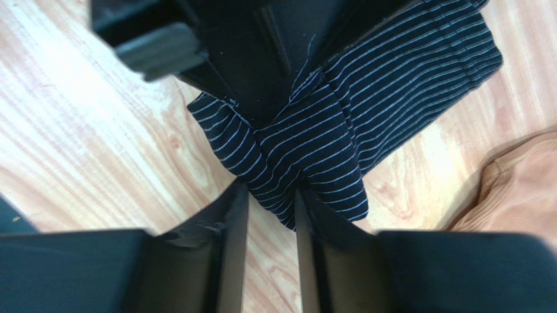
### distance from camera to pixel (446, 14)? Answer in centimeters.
approximately 15.5 cm

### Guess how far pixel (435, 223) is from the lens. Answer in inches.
approximately 7.6 in

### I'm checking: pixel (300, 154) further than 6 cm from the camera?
yes

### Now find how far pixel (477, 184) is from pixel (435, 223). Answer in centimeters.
approximately 4.2 cm

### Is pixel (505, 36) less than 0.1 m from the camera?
no

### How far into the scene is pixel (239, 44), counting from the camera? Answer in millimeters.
approximately 62 mm

